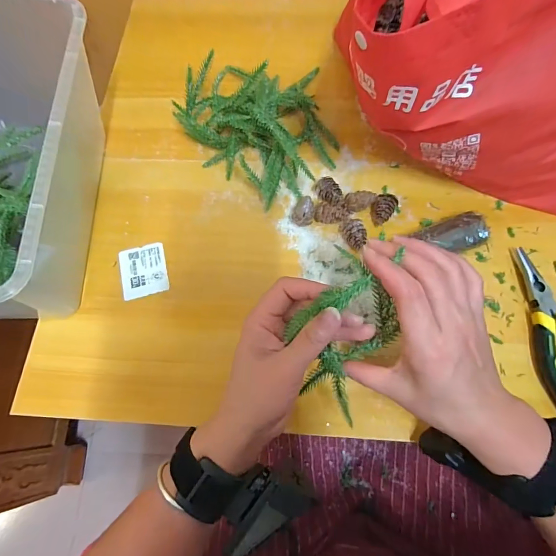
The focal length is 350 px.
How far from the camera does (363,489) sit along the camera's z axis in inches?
14.65

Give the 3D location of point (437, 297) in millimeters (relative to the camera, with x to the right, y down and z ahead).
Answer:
(103, 13, 224)

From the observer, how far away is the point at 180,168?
17.02 inches

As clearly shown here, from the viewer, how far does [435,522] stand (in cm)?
32.6

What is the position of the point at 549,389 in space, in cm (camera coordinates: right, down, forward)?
(24.7, 10.2, 31.3)

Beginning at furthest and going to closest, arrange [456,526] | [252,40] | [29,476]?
[29,476] > [252,40] > [456,526]

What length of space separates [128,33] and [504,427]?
2.159ft

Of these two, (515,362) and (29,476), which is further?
(29,476)

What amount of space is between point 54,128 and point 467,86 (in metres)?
0.330

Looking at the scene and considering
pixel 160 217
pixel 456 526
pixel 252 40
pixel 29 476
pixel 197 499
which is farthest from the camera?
pixel 29 476

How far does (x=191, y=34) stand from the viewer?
1.740ft

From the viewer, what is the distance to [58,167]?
0.357 m

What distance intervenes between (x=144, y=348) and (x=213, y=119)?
0.868 feet

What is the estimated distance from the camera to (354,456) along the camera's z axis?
38.7 cm

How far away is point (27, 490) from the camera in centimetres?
61.8

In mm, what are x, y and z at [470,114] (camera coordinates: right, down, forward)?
(156, -132, 286)

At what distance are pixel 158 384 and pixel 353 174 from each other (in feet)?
1.031

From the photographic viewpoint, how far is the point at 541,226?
37.8cm

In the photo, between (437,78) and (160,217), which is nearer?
(437,78)

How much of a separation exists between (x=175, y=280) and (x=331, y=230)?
178mm

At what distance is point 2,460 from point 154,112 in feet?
1.950

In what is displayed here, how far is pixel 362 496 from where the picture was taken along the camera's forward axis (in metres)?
0.367

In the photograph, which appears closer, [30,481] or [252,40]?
[252,40]
